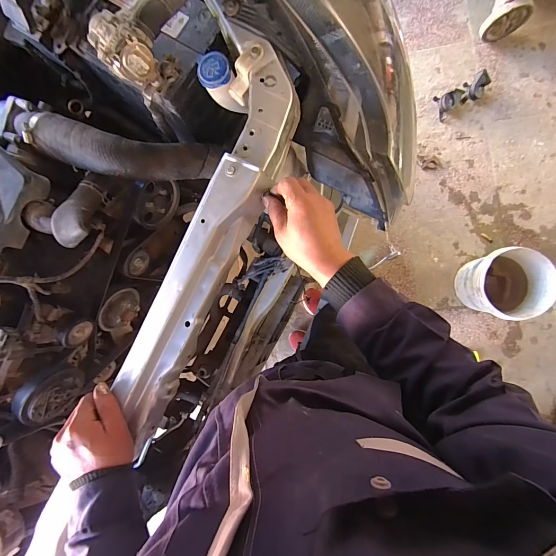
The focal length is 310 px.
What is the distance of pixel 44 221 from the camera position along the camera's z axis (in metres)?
0.512

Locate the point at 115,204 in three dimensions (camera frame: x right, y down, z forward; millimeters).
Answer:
(-331, -149, 635)

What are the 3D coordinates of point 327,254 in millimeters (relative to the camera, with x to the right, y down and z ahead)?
(65, -31, 410)

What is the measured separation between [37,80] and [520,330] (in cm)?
186.0

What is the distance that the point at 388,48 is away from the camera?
498 millimetres

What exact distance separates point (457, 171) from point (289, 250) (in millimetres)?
1352

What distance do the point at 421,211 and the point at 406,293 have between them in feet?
1.248

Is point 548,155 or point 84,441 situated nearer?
point 84,441

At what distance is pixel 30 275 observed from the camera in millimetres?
542

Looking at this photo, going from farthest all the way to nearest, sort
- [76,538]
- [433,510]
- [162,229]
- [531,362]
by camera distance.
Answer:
[531,362] → [162,229] → [76,538] → [433,510]

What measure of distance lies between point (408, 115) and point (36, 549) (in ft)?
2.988

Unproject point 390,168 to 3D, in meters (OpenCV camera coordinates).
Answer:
(0.182, -0.176, 0.501)

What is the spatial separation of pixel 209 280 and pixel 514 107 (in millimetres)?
1711

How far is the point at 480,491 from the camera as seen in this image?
0.535ft

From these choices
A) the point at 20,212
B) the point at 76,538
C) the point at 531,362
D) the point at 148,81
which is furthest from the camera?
the point at 531,362

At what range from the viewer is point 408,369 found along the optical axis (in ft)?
1.175

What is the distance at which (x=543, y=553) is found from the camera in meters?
0.151

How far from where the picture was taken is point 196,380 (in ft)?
3.548

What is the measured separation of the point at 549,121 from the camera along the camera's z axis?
140.5cm

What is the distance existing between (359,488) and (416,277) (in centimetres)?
139.5

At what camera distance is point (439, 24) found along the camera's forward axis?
1.469 metres

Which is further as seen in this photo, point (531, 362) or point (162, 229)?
point (531, 362)

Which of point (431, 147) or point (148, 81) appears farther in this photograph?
point (431, 147)
